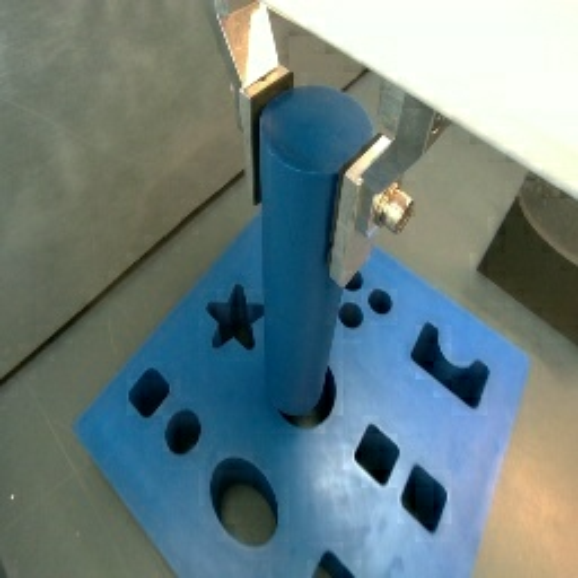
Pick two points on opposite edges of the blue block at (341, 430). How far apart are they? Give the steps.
Real size: about 25.1 cm
Opposite edges: (124, 368), (497, 475)
Size in the image = sqrt((497 - 124)^2 + (475 - 368)^2) = 388 px
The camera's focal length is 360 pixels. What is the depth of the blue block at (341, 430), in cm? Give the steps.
Distance = focal length * real size / size in the image = 360 * 25.1 / 388 = 23.3 cm
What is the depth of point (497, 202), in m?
0.409
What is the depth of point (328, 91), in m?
0.133
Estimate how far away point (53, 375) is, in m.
0.295
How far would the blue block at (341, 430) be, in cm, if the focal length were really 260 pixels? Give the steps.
Distance = focal length * real size / size in the image = 260 * 25.1 / 388 = 16.8 cm
